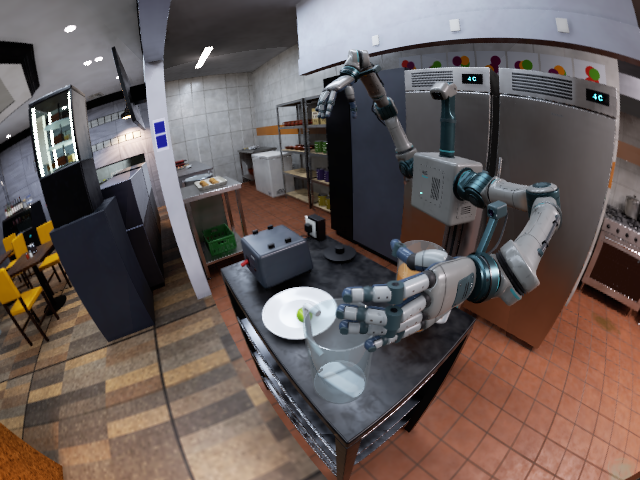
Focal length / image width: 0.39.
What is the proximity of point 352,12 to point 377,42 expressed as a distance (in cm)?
49.0

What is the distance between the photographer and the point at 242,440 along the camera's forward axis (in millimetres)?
993

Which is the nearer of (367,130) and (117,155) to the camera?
(367,130)

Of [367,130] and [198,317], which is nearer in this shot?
[198,317]

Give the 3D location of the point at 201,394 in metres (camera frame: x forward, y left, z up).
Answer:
(1.242, 0.759, -0.990)

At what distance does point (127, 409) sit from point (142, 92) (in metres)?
3.08

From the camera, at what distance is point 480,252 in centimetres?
26.6

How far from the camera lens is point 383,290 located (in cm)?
19.7

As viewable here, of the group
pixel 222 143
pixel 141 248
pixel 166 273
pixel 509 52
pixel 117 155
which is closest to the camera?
pixel 509 52

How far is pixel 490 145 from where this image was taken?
1.26 meters

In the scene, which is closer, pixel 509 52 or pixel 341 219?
pixel 509 52

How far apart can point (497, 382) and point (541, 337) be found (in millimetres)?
490

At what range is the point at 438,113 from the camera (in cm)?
142.8

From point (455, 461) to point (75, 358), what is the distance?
2.96 meters

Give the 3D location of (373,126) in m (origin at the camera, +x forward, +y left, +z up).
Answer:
(2.005, -0.475, 1.008)

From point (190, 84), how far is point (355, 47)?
4.92 meters

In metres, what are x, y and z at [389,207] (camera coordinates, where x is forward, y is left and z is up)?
(2.187, -0.635, 0.297)

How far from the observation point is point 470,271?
0.24 m

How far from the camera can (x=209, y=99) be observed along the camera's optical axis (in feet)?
16.33

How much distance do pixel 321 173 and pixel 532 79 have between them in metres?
3.05

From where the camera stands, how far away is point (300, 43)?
2215 mm

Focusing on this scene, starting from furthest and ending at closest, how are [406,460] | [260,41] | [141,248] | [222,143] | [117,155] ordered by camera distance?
[222,143] → [117,155] → [260,41] → [141,248] → [406,460]

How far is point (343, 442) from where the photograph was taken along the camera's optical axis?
1.189ft
